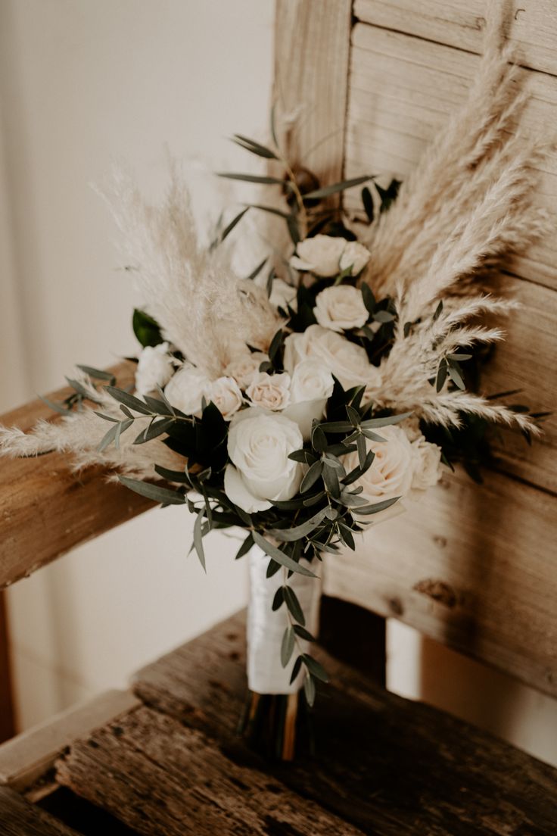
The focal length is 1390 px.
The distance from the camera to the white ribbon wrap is 0.99 meters.
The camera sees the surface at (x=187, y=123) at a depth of 1.23 meters.
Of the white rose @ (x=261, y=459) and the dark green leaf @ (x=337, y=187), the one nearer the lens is the white rose.
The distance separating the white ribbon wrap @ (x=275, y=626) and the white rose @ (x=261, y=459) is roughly 0.19 meters.
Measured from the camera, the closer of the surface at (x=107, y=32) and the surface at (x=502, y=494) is the surface at (x=502, y=494).
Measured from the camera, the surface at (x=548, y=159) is 0.91 meters away.
